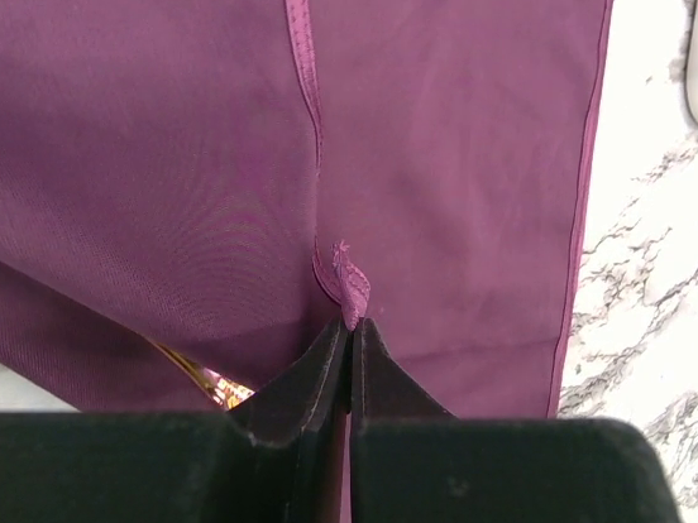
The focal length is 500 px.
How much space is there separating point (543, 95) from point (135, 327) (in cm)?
19.5

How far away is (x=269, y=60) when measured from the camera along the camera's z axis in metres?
0.156

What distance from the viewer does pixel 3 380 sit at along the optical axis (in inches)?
5.37

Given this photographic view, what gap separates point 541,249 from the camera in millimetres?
242

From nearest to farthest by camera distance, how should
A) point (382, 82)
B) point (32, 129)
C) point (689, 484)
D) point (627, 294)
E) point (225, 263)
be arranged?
point (32, 129) → point (225, 263) → point (382, 82) → point (627, 294) → point (689, 484)

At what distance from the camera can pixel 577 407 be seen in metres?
0.291

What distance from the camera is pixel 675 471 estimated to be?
39.2 cm

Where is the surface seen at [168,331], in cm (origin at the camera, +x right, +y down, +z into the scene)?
(-5.4, 2.1, 15.1)

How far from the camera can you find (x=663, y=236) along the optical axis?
0.310 m

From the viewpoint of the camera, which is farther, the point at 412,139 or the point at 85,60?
the point at 412,139

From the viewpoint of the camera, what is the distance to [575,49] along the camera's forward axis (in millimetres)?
229

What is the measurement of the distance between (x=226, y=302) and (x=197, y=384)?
28 mm

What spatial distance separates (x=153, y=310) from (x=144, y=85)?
0.064 m

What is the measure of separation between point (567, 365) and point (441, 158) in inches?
6.13

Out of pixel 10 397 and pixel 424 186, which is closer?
pixel 10 397

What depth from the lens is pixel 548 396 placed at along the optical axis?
0.268 m

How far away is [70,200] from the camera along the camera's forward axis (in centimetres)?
13.3

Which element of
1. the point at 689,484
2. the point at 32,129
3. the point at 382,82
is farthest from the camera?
the point at 689,484

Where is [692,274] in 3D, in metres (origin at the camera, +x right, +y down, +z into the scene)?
(0.248, 0.010, 0.342)

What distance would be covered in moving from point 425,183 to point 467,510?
0.176 meters

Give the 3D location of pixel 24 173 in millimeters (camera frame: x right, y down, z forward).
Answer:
(-81, -22, 127)

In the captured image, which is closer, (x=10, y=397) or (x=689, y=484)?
(x=10, y=397)

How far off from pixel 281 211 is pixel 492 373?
139 millimetres
